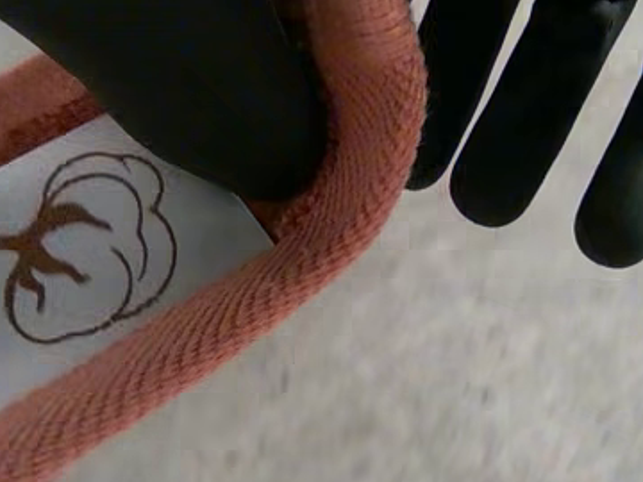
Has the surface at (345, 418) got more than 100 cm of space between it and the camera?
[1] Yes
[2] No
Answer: 2
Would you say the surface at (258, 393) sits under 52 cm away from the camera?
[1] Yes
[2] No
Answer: 2
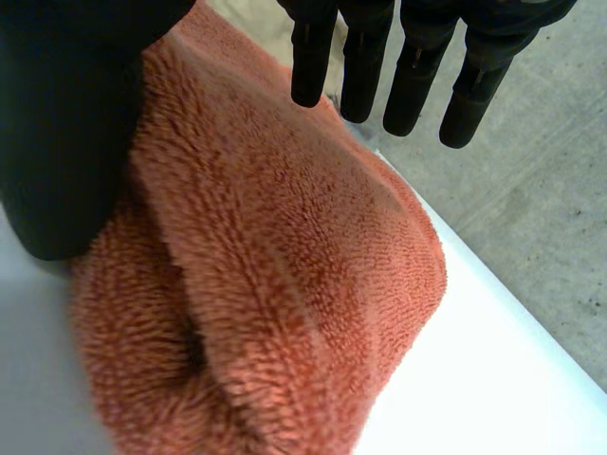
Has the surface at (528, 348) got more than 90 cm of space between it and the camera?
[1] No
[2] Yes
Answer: 1
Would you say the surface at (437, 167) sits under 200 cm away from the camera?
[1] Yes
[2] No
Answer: 1
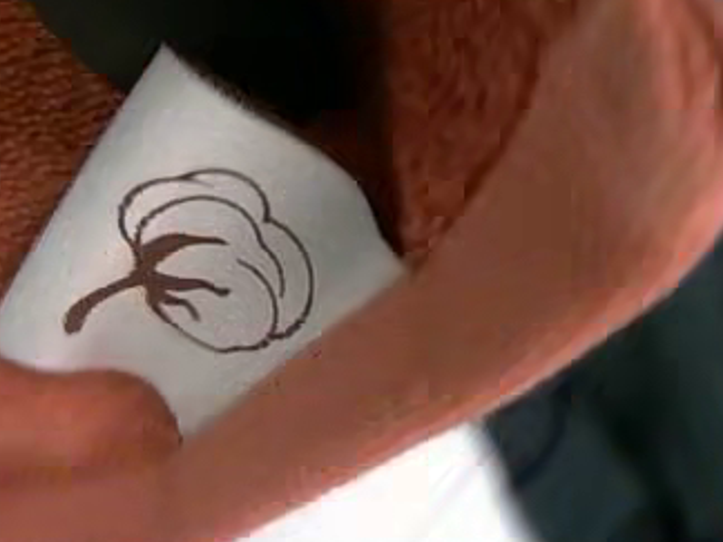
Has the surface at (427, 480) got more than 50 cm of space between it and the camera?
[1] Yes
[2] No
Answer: 2
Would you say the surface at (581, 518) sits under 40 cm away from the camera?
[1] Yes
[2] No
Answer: 1
